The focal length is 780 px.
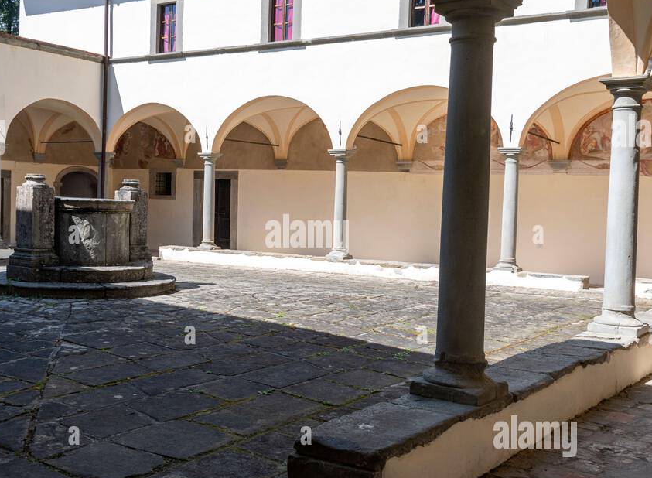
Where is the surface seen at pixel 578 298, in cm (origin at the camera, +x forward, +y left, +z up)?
(1181, -379, -89)

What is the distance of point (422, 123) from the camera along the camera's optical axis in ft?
58.3

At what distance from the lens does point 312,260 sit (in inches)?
597

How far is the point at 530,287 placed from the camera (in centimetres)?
1279

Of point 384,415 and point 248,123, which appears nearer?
point 384,415

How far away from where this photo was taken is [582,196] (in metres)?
16.3

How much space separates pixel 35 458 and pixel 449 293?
7.25 feet

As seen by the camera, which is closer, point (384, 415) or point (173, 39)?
point (384, 415)

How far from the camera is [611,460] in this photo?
4.15 metres

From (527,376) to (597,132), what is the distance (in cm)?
1249

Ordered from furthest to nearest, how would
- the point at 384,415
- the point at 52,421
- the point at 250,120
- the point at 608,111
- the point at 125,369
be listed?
the point at 250,120, the point at 608,111, the point at 125,369, the point at 52,421, the point at 384,415

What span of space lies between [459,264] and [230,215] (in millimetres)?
16628

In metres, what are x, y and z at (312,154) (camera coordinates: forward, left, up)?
(19.43, 0.35, 2.08)

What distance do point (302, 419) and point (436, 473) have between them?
4.40 feet

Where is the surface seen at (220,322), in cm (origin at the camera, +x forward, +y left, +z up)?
(797, 109, -85)

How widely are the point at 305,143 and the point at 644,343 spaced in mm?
13705

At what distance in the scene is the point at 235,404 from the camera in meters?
4.86

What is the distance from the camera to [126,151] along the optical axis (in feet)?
69.6

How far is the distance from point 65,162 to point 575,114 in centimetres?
1307

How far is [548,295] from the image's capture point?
1192 centimetres

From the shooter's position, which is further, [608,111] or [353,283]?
[608,111]

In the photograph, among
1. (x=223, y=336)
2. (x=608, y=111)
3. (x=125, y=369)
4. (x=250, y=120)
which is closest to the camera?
(x=125, y=369)

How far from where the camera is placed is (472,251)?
4.01m
